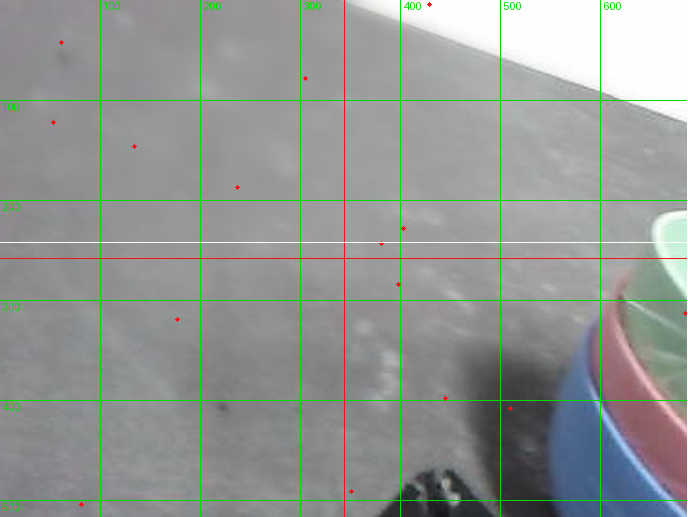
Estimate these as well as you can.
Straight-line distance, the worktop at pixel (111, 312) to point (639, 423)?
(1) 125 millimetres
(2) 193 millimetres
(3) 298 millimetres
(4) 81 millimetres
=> (2) 193 millimetres
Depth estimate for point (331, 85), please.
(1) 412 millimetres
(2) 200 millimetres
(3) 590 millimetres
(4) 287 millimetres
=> (3) 590 millimetres
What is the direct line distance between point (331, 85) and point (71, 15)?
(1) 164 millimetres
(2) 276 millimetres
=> (1) 164 millimetres
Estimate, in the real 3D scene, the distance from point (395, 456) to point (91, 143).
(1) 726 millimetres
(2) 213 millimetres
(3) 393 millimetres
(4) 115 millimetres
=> (2) 213 millimetres
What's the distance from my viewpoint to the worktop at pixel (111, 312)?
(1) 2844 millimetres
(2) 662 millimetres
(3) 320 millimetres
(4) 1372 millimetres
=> (3) 320 millimetres
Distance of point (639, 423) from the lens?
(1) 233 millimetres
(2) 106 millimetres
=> (1) 233 millimetres
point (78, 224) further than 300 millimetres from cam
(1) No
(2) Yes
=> (2) Yes
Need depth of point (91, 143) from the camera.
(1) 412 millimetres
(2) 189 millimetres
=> (1) 412 millimetres
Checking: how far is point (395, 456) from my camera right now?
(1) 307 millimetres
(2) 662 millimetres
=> (1) 307 millimetres
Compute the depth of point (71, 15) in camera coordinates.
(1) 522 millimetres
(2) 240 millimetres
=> (1) 522 millimetres
